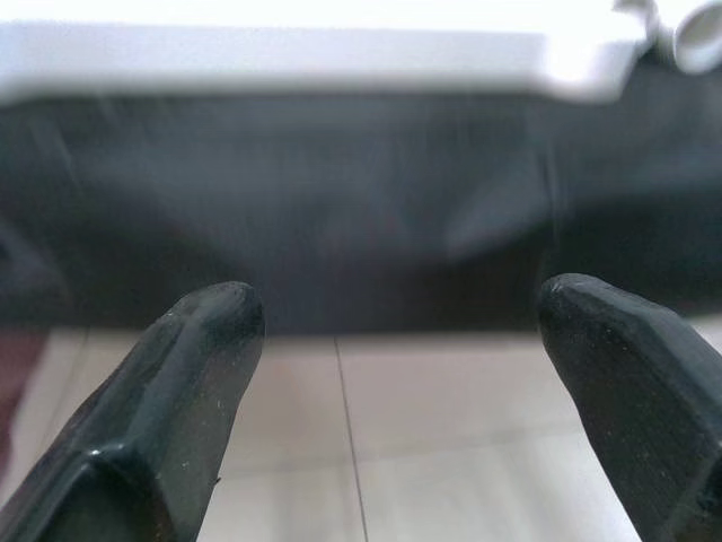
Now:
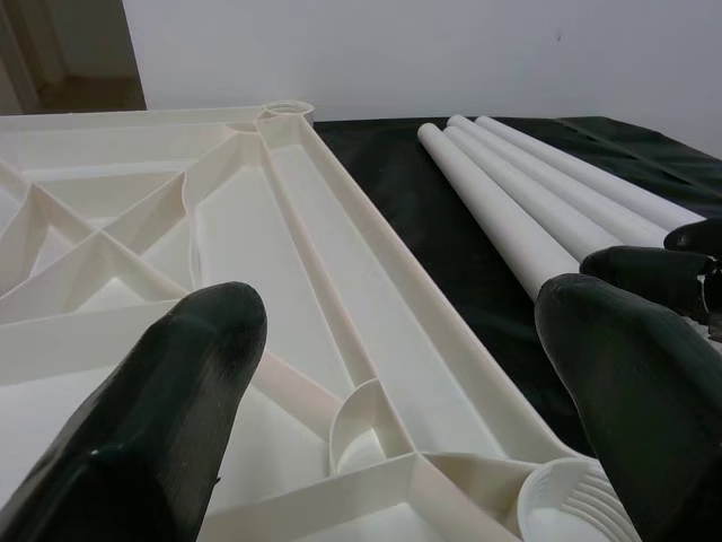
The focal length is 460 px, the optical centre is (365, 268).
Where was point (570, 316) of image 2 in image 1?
on the gripper
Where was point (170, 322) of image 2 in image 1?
on the gripper
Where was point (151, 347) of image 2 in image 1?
on the gripper
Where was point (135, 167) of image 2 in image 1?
out of view
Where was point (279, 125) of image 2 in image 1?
out of view
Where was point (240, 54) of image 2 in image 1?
out of view
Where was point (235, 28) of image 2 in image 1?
out of view
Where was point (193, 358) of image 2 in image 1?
on the gripper
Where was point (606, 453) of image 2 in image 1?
on the gripper
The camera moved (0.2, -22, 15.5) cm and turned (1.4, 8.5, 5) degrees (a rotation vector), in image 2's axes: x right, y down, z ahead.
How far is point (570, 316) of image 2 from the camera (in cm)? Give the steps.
Match in image 1: it moves with the camera, so can't triangulate
Estimated depth ≈ 8.9 cm
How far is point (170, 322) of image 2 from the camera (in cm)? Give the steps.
Match in image 1: it moves with the camera, so can't triangulate
Estimated depth ≈ 7.4 cm
